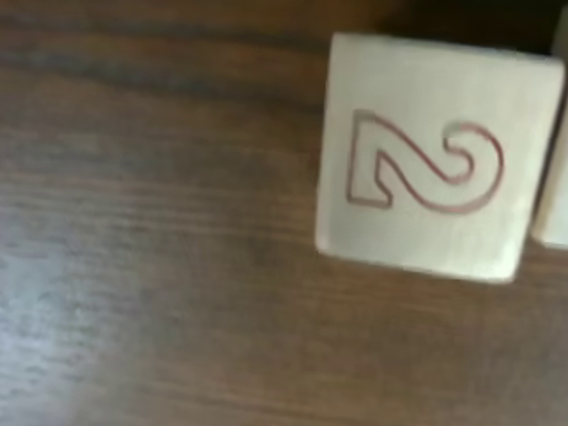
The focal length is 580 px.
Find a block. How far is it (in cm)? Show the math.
Position in the image: (439, 115)
Opposite edges: (417, 272), (450, 46)
Apparent span = sqrt((450 - 417)^2 + (272 - 46)^2) = 228 px
True span ≈ 3.0 cm
Depth = focal length * true span / apparent span = 580 * 3.0 / 228 = 7.6 cm
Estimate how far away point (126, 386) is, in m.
0.14
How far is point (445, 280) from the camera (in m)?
0.12
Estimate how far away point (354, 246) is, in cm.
8.4
